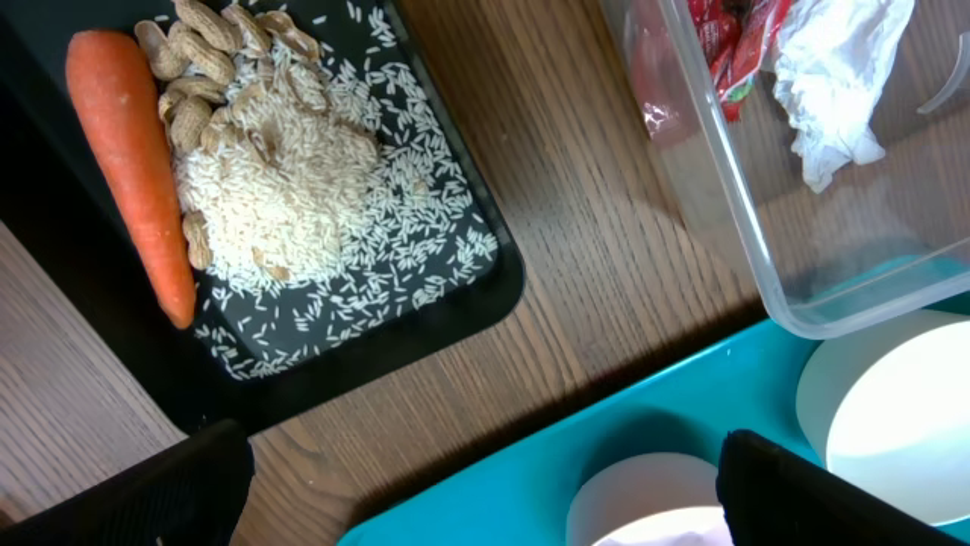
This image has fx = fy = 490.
The side-to-side move that centers the gripper on the carrot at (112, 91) is 15 centimetres left.
The black tray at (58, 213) sits 24 centimetres from the gripper's fingertips.
Ignoring sideways offset, the carrot is ahead of the fingertips along the tool axis by 14 centimetres.
Viewed through the wrist-mounted camera, the carrot is displaced vertically from the gripper's boresight by 5 centimetres up.
